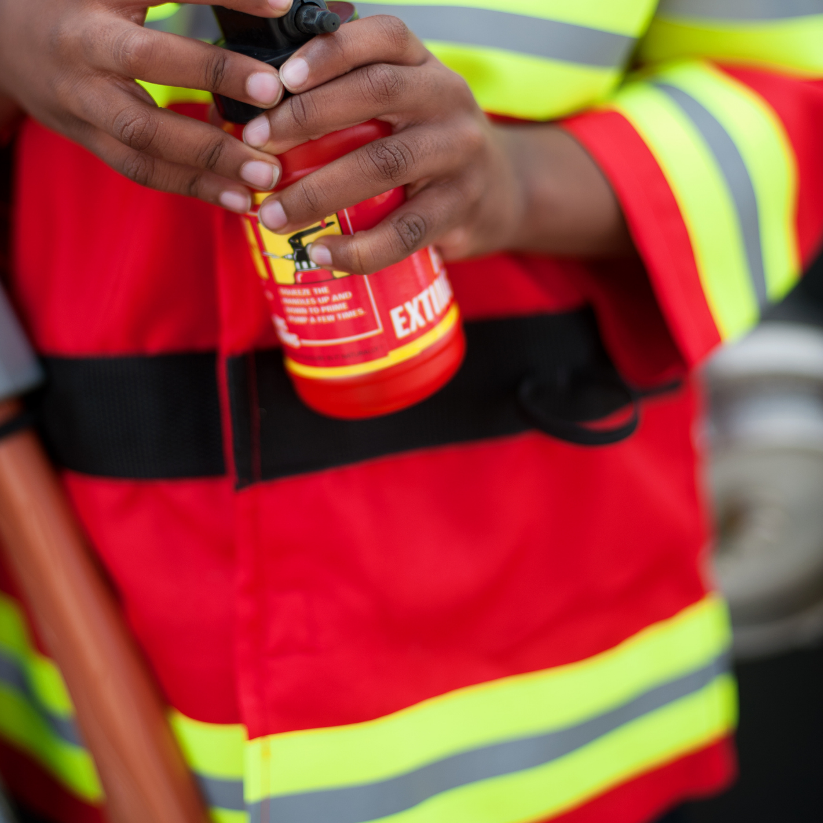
Between the black belt at [311, 441] and the small fire extinguisher at [301, 294], the one more in the foreground is the small fire extinguisher.
Seen from the camera, the jacket cuff at [651, 226] lies at a depth of 520 mm.
The estimated depth of point [176, 713] from the camera is 518 mm.
Measured from the camera, point [511, 631] is 538 mm away.
Measured from the camera, point [552, 353] is 547 mm away.
Point [21, 427] appears at a camera distance of 536 mm.
